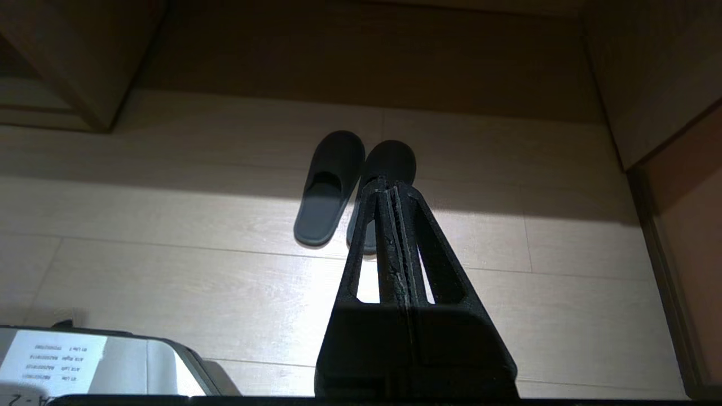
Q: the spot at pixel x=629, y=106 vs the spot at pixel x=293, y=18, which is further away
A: The spot at pixel x=293, y=18 sits farther back.
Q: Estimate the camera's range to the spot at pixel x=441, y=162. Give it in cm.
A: 81.6 cm, roughly.
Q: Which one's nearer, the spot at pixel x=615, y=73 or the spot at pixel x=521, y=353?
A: The spot at pixel x=521, y=353, by the look of it.
